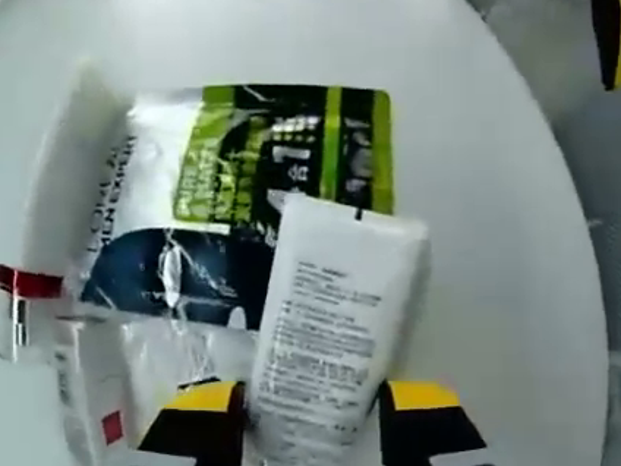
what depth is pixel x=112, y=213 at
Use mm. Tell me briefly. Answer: The distance from the camera to pixel x=112, y=213 is 131 mm.
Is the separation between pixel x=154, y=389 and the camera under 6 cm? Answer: No
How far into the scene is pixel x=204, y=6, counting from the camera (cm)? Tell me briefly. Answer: Pixel x=204, y=6 has a depth from the camera of 16 cm.
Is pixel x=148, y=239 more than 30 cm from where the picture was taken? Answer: No
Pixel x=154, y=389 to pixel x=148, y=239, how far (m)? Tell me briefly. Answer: The segment joining pixel x=154, y=389 and pixel x=148, y=239 has a length of 0.07 m.
